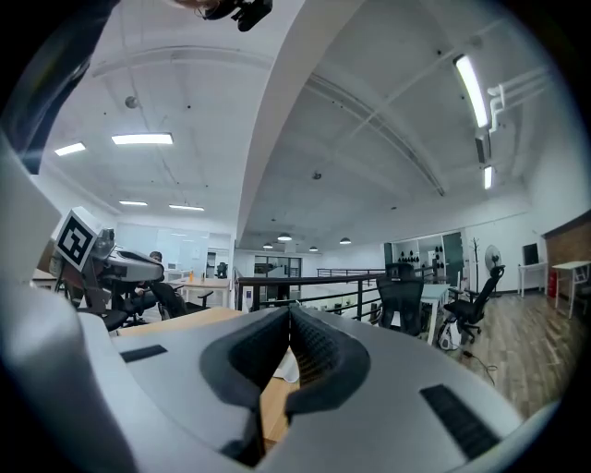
| pixel (x=299, y=129) distance to camera (meters) | 2.2 |
| camera depth of pixel (x=227, y=163) (meters) | 3.1 |
| spatial distance pixel (x=228, y=134) to pixel (x=227, y=163) (meters) | 0.9 |
| measured depth of pixel (x=247, y=198) (meters) | 2.1 |
| closer: pixel (x=251, y=191) or pixel (x=228, y=134) | pixel (x=251, y=191) |
